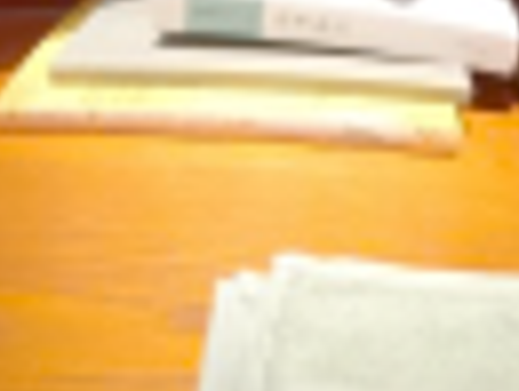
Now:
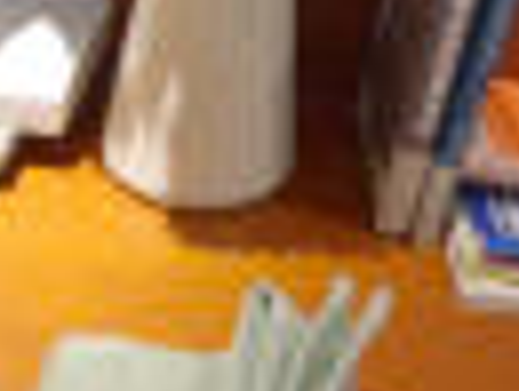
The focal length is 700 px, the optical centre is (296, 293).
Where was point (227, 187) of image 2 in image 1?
out of view
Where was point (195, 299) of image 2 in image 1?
out of view
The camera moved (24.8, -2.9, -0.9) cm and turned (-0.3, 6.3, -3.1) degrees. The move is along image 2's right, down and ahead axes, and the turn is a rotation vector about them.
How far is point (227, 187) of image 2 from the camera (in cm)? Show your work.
In image 1: out of view, so can't triangulate
Depth ~ 43.2 cm
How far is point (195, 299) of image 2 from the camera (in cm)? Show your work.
In image 1: out of view, so can't triangulate
Depth ~ 38.3 cm
